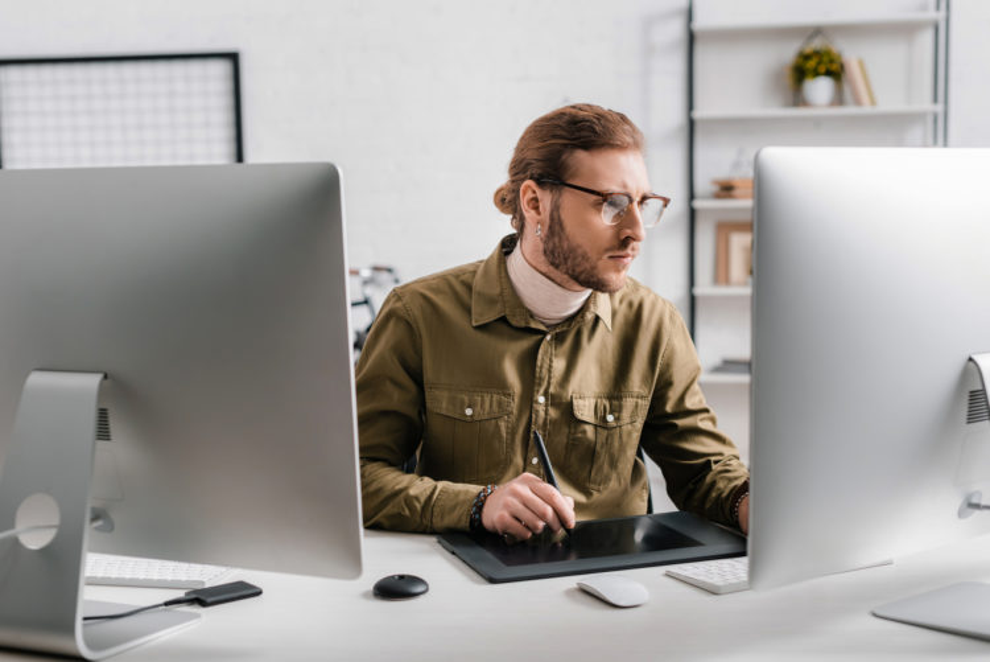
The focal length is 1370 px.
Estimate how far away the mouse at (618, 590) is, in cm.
168.5
